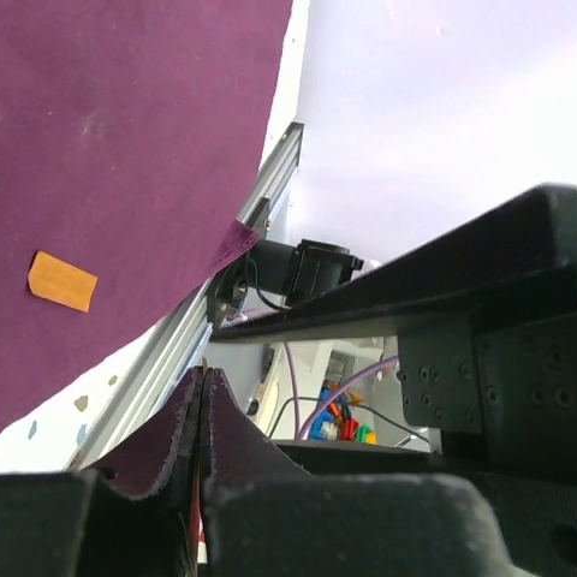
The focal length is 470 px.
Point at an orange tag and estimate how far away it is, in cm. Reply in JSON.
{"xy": [54, 281], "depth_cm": 23.3}
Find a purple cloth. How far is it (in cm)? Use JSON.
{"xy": [82, 131], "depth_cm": 22.3}
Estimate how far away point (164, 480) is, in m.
0.064
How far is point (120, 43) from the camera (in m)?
0.233
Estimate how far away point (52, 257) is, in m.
0.226
